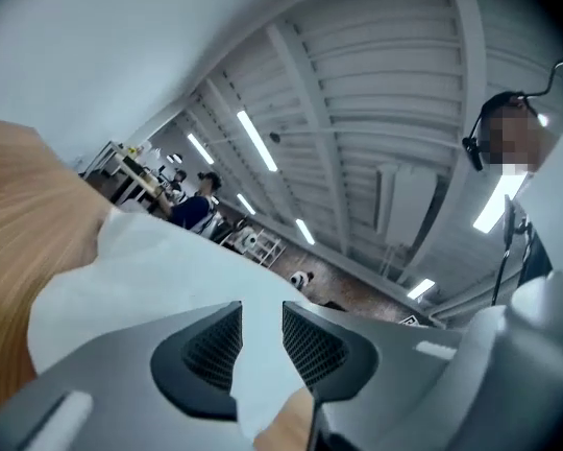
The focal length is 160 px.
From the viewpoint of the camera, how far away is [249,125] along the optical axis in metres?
2.24

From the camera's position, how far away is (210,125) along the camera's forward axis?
149.87 inches

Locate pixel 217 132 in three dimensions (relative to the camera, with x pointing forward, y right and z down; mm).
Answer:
(4012, -1828, -2783)

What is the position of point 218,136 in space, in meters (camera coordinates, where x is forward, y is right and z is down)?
(4.082, -1.815, -2.677)

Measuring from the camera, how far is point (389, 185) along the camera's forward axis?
1937mm

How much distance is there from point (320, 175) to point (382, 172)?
5.179ft

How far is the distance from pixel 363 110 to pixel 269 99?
1.63 meters

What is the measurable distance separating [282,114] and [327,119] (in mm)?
974

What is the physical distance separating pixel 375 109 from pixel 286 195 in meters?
3.27

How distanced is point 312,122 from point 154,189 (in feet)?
6.98

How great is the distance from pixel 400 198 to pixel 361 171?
2.753ft

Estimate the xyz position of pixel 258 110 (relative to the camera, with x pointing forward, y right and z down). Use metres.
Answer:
(2.743, -0.418, -2.330)

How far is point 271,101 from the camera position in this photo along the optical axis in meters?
2.39

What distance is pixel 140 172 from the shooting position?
1220 millimetres

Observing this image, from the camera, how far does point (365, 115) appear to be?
170.8 cm

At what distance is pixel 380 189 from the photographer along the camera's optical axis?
6.825ft

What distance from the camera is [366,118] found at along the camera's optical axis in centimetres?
173.2

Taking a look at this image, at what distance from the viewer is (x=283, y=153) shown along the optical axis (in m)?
3.50
